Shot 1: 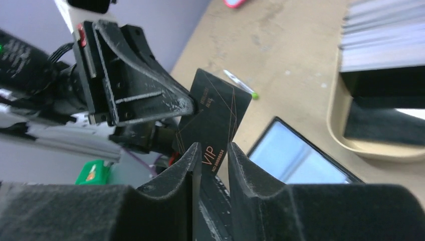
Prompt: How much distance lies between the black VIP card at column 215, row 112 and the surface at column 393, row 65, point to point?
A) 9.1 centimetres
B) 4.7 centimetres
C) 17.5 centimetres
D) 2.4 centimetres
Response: C) 17.5 centimetres

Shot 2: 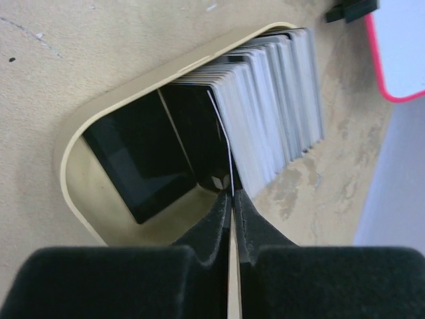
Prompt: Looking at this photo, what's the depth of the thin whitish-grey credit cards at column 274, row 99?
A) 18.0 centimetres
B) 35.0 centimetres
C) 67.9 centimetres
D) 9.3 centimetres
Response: A) 18.0 centimetres

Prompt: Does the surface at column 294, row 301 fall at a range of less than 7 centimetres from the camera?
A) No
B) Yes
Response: B) Yes

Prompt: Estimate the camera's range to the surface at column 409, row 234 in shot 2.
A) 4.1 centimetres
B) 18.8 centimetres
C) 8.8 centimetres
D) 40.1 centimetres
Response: D) 40.1 centimetres

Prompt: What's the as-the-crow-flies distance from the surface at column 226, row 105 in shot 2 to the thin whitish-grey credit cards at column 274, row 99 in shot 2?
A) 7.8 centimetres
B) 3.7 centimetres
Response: B) 3.7 centimetres

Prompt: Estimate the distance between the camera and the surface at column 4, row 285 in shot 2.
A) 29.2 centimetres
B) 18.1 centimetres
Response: B) 18.1 centimetres

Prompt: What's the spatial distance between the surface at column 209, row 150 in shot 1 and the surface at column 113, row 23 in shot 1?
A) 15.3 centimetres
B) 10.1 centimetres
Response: A) 15.3 centimetres

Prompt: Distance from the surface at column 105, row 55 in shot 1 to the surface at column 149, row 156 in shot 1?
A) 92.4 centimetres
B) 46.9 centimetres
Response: B) 46.9 centimetres

